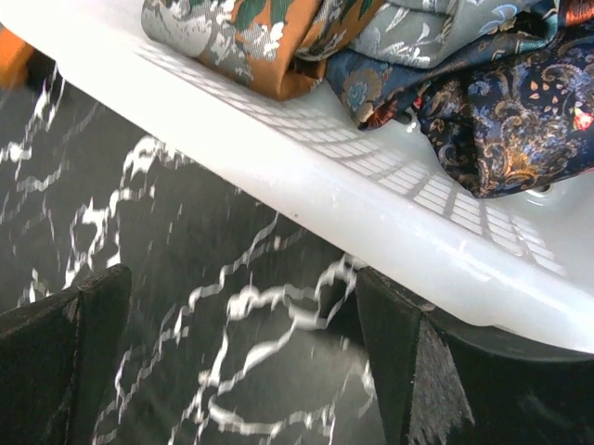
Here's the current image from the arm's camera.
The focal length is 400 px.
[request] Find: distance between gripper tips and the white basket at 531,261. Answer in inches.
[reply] Approximately 3.6 in.
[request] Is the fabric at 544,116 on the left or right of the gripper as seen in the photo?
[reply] It's right for the fabric at 544,116.
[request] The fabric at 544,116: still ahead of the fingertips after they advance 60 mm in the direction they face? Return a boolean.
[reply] False
